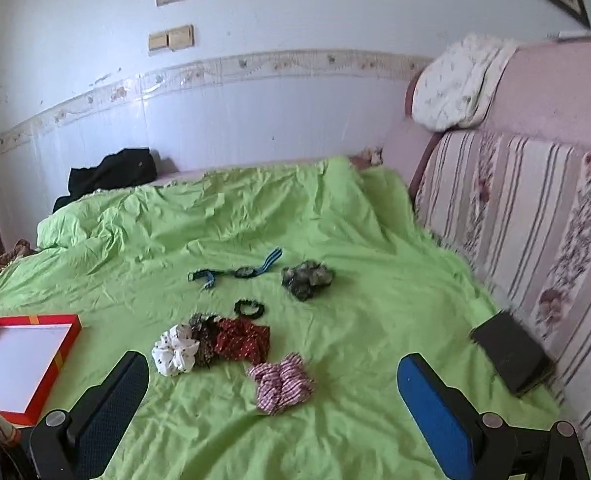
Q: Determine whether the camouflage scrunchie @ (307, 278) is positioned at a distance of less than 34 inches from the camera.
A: yes
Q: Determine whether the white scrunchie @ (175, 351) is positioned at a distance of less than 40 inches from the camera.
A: yes
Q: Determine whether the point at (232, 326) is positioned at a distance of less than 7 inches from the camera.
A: no
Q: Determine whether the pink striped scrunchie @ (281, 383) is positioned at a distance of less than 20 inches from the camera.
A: yes
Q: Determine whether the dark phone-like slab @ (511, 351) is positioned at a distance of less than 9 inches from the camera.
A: no
